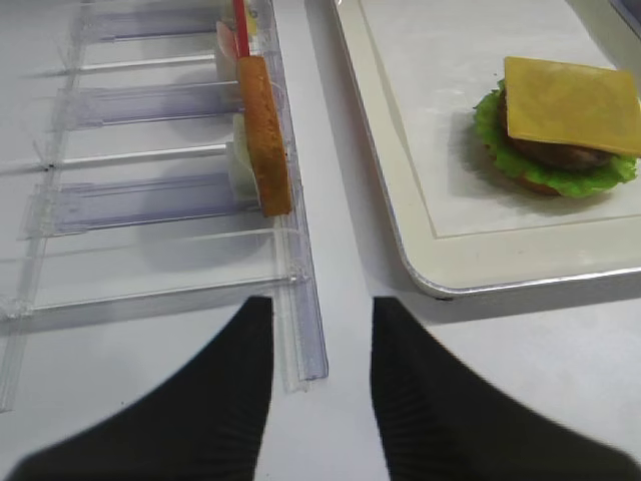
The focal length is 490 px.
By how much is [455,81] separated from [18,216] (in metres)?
0.353

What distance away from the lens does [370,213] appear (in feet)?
1.133

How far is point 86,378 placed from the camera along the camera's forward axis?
0.280m

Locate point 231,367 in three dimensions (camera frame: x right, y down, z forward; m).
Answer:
(-0.015, 0.025, 0.083)

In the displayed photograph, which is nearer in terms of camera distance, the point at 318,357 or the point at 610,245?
the point at 318,357

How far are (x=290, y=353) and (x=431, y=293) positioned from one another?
0.093 meters

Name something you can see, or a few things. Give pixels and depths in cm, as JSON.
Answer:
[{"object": "orange-brown round", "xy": [262, 135], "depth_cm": 26.4}]

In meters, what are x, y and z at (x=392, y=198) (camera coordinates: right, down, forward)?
(0.047, -0.012, 0.327)

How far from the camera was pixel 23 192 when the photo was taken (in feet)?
1.165

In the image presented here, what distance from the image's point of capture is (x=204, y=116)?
40.0 centimetres

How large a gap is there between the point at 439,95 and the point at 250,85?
197mm

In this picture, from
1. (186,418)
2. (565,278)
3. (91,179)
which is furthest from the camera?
(91,179)

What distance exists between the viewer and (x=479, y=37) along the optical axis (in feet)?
1.496

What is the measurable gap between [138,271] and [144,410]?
0.878ft

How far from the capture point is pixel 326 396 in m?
0.275

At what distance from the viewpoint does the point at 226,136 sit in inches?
15.22

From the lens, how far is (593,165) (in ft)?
1.069

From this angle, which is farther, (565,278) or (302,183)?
(302,183)
